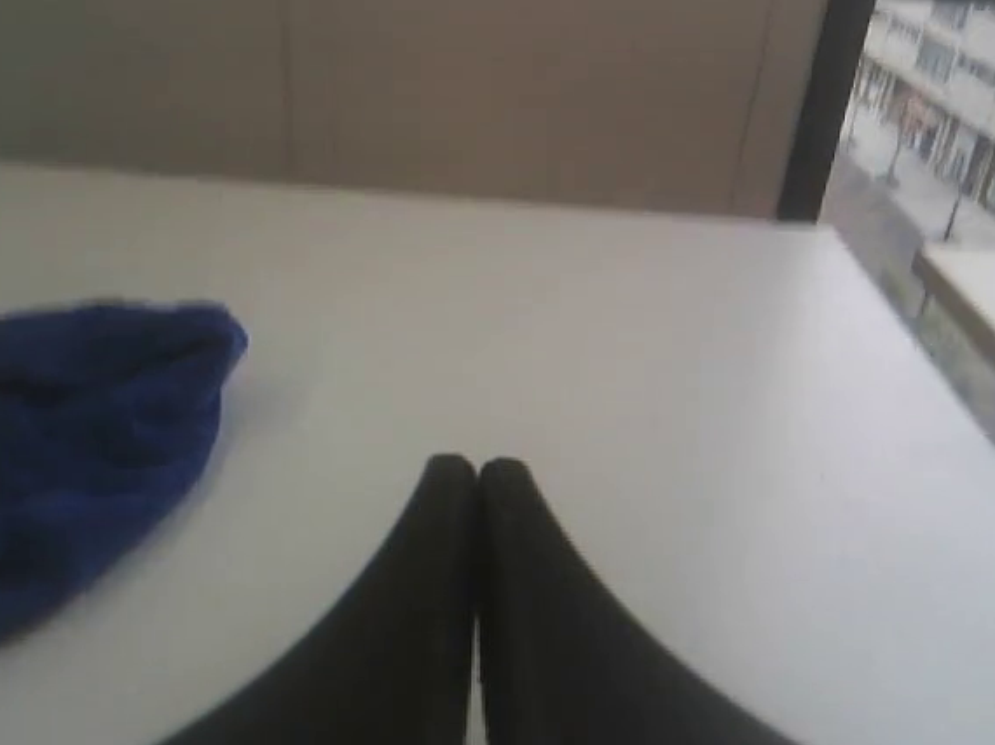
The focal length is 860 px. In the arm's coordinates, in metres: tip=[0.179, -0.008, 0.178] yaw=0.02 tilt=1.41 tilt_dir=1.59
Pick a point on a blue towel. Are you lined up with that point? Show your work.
Blue towel: pixel (58, 435)
Spot straight below the gripper: below the picture
Gap right in the picture ≈ -0.182 m
Gap up in the picture ≈ 0.224 m
Picture right, in the arm's axes = (cos(yaw), sin(yaw)) = (cos(0.02), sin(0.02)) = (1.000, 0.020)
Picture up, in the arm's axes = (-sin(yaw), cos(yaw)) = (-0.020, 1.000)
Move = gap right × picture right + gap up × picture up = -0.182 × (1.000, 0.020) + 0.224 × (-0.020, 1.000) = (-0.186, 0.220) m
New position = tip + move = (0.179, -0.008) + (-0.186, 0.220) = (-0.007, 0.212) m
Length of the move = √((-0.186)² + 0.220²) = 0.288 m
Lined up (within 0.02 m)? 0.288 ≥ 0.02, so no
